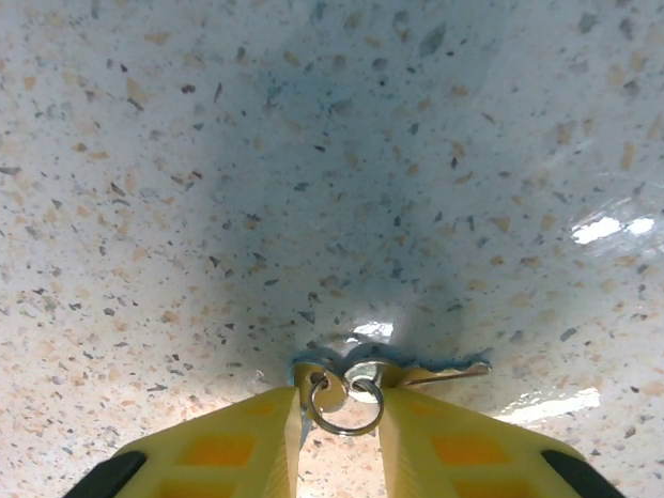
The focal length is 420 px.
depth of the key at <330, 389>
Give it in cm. It's about 9.3 cm away.
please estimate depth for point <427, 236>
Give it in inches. 2.9 in from the camera.
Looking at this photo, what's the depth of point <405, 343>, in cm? Approximately 8.5 cm.
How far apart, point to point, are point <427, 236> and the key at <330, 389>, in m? 0.042 m or so.
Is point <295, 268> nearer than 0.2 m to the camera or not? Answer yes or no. yes
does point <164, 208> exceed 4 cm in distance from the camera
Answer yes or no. yes
